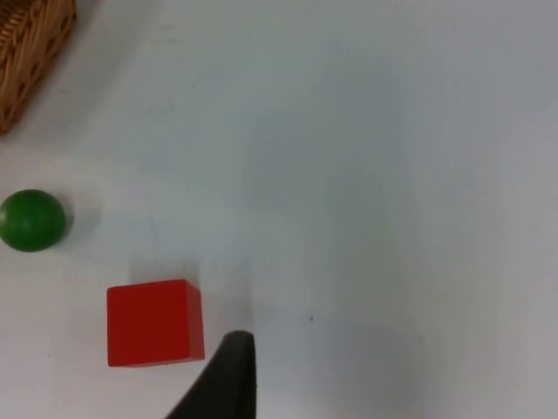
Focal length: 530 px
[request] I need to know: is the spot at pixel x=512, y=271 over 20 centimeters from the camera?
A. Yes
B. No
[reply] A. Yes
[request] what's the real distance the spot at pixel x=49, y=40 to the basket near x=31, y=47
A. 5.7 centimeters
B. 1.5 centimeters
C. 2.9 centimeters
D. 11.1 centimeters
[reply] C. 2.9 centimeters
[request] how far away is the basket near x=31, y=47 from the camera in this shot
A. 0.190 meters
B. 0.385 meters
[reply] B. 0.385 meters
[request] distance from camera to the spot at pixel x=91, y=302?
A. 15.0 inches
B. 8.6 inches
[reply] A. 15.0 inches
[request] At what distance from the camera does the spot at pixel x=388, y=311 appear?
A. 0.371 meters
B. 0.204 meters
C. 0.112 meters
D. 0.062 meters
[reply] A. 0.371 meters
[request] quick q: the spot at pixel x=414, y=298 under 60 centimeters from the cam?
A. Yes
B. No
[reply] A. Yes
